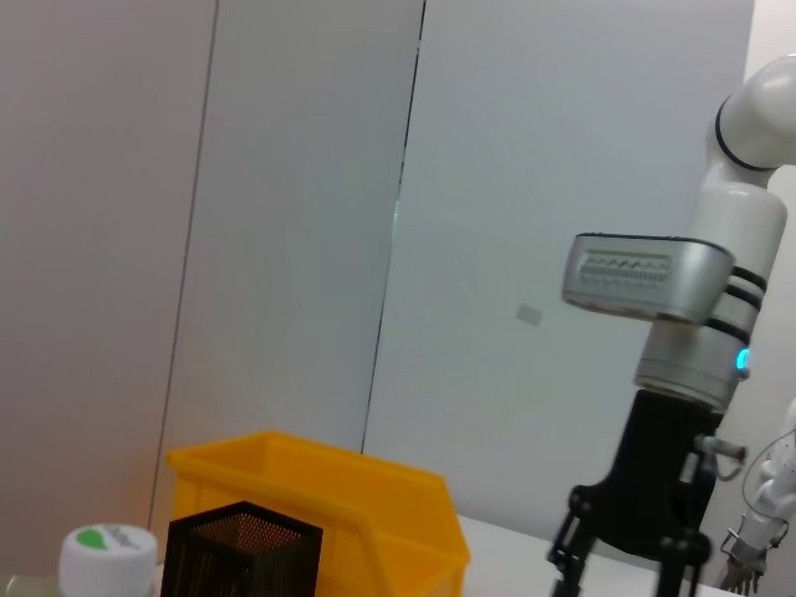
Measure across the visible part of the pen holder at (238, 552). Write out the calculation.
True span ≈ 9.7 cm
Edges: (167, 549), (320, 549)
Span in pixels = 320 − 167 = 153 px
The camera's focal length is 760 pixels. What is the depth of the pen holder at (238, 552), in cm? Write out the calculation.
Distance from the camera = focal length × true span ÷ span in pixels = 760 × 9.7 ÷ 153 = 48.2 cm
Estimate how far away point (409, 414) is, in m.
0.99
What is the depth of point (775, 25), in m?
2.23
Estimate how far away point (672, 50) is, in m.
0.89
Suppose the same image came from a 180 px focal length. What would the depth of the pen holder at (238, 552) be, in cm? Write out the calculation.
Distance from the camera = focal length × true span ÷ span in pixels = 180 × 9.7 ÷ 153 = 11.4 cm
